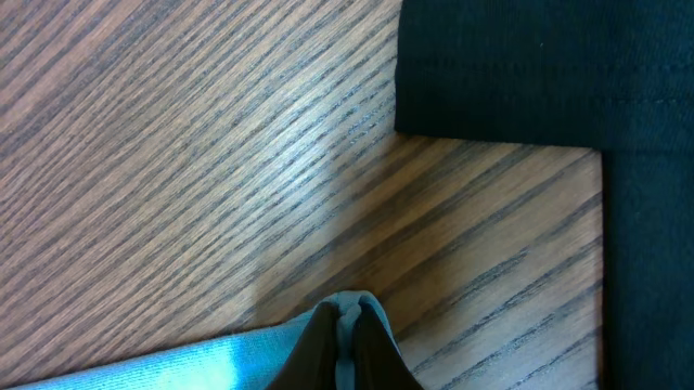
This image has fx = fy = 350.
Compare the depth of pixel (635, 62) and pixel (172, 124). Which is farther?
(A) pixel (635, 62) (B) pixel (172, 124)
(B)
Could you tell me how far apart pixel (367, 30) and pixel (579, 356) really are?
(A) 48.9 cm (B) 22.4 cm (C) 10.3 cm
(C)
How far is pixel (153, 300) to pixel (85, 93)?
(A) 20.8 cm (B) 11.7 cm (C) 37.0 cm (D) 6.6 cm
(D)
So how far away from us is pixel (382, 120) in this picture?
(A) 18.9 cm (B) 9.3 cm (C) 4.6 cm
(B)
